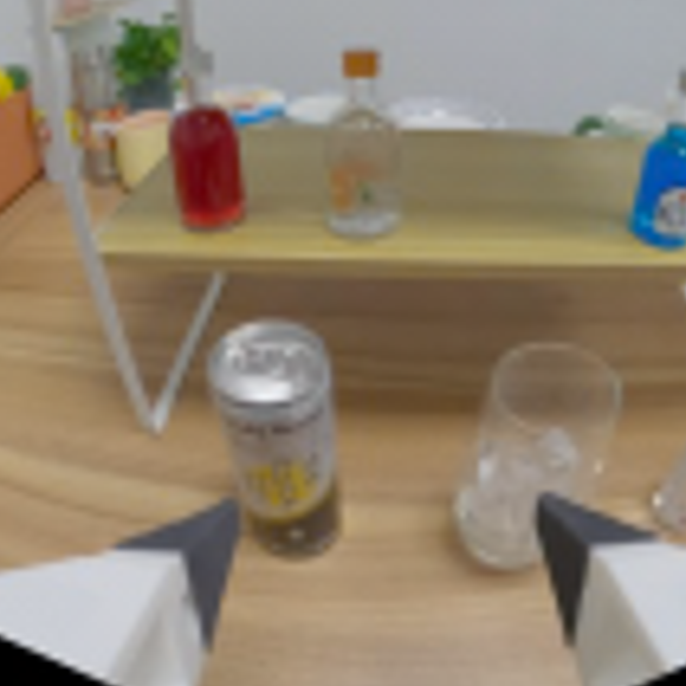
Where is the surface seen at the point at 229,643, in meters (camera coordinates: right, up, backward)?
(-0.065, -0.174, -0.283)

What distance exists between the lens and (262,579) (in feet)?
1.04

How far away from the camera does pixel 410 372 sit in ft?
1.47

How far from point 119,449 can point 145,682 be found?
0.34 m

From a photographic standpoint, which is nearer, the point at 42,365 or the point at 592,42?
the point at 42,365

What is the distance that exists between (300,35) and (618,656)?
6.949 ft

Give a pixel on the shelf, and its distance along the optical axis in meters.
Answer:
(495, 203), 0.325 meters

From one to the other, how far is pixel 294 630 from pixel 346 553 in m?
0.06

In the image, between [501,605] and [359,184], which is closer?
[359,184]

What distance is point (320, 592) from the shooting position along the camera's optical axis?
31.1cm

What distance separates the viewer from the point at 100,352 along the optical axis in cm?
47.1

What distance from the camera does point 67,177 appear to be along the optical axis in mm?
264

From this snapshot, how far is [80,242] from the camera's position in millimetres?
291

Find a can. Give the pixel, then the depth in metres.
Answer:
(281, 436), 0.247 metres

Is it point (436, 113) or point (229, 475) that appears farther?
point (436, 113)

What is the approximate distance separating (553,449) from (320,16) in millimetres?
1977

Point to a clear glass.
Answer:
(527, 449)

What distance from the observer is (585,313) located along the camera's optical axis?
491 mm

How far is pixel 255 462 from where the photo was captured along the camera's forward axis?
0.853ft

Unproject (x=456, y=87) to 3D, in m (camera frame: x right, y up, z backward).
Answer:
(0.419, 0.939, -1.913)
